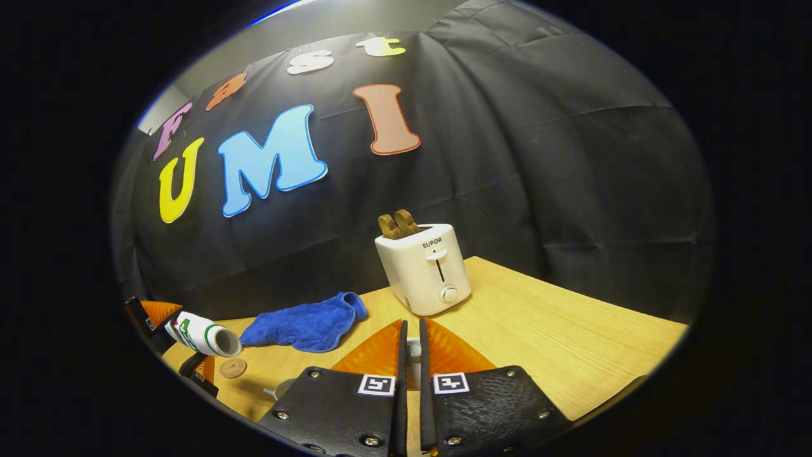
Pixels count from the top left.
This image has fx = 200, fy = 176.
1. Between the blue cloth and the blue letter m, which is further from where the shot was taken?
the blue letter m
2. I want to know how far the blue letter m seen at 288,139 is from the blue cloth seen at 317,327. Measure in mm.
555mm
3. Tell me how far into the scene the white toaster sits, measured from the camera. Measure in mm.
309mm
